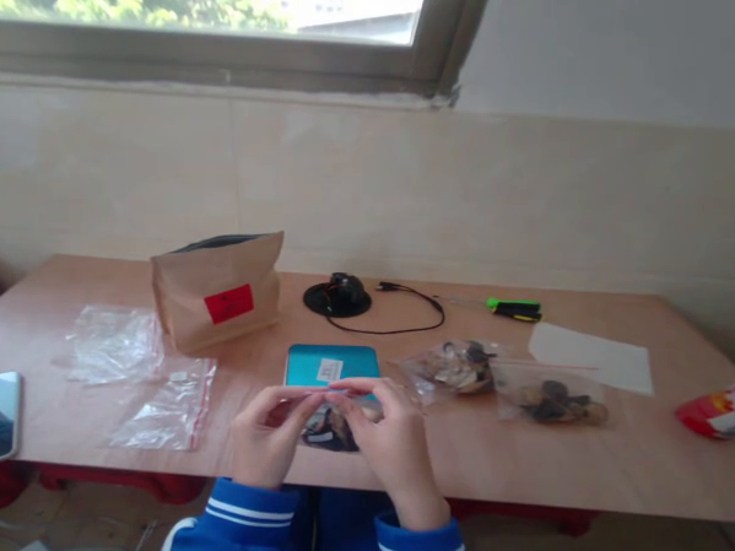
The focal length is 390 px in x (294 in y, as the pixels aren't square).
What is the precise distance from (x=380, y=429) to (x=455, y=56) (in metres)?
0.607

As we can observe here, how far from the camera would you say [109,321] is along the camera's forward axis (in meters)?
0.556

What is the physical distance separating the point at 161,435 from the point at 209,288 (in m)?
0.244

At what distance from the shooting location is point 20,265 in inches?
29.03

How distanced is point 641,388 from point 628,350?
0.331ft

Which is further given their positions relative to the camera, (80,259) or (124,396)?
(80,259)

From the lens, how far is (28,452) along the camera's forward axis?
1.168 ft

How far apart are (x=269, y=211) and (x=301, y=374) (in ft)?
1.269

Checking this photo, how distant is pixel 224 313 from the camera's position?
52.1 centimetres

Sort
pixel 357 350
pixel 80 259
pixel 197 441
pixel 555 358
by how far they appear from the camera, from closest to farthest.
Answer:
pixel 197 441 → pixel 357 350 → pixel 555 358 → pixel 80 259

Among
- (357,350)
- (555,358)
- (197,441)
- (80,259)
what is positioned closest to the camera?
(197,441)

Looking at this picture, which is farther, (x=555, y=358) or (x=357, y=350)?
(x=555, y=358)

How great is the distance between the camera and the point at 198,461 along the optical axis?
38.3 cm

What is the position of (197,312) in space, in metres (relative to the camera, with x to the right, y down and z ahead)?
(-0.232, 0.065, 0.496)

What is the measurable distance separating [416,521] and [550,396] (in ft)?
1.134

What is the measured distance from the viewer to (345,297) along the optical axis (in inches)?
27.76

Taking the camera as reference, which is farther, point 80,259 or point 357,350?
point 80,259

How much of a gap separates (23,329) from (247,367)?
1.208 ft

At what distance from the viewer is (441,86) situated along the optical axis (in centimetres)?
60.7

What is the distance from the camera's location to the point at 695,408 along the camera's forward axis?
21.94 inches

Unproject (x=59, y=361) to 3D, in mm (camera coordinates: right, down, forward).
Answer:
(-440, 159, 479)

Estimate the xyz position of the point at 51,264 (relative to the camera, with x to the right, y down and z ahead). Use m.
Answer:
(-0.630, -0.034, 0.705)

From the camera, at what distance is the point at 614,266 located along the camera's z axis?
0.804 meters
